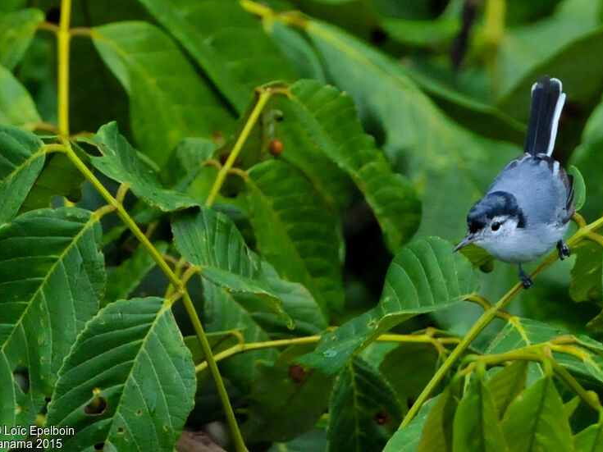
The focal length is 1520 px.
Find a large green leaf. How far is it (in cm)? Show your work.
Pixel: (413, 131)
Endpoints: (318, 22), (474, 200)
Size in pixels = √((474 - 318)² + (200 - 22)²) = 237 px
Actual size ≈ 10.2 cm
Distance from the camera = focal length · actual size / size in pixels = 1520 · 10.2 / 237 = 65.4 cm
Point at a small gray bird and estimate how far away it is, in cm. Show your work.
Pixel: (527, 193)
Endpoints: (522, 285), (557, 79)
Size in pixels = √((557 - 522)² + (285 - 79)²) = 209 px
Actual size ≈ 8.2 cm
Distance from the camera = focal length · actual size / size in pixels = 1520 · 8.2 / 209 = 59.6 cm
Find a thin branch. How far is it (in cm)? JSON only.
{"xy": [66, 31], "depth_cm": 61.1}
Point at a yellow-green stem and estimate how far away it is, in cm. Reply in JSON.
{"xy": [534, 273], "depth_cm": 48.6}
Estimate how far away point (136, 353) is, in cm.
46.8
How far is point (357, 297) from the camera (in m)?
0.774
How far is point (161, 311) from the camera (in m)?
0.473
